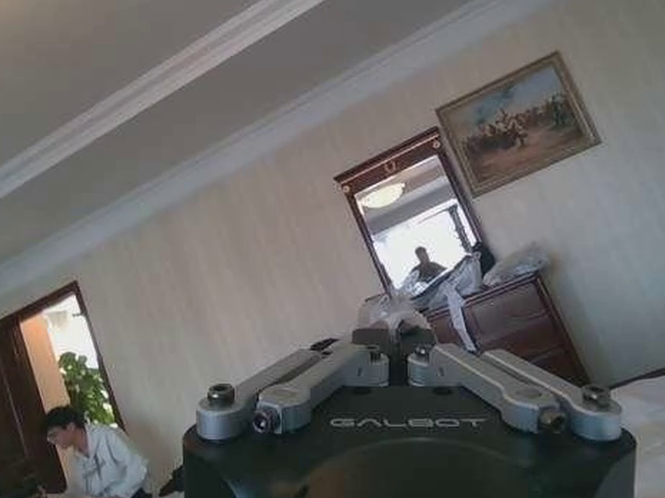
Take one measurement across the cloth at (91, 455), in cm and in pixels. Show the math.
Physical size ≈ 44.8 cm
Edge pixels: (86, 426), (100, 497)
Apparent size = sqrt((100 - 86)^2 + (497 - 426)^2) = 72 px
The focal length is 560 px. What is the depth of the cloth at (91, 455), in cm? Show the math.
Depth = focal length * physical size / apparent size = 560 * 44.8 / 72 = 348.4 cm
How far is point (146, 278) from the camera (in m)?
4.29
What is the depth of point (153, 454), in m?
4.21
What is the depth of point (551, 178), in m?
3.37
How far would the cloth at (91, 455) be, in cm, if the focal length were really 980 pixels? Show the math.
Depth = focal length * physical size / apparent size = 980 * 44.8 / 72 = 609.8 cm
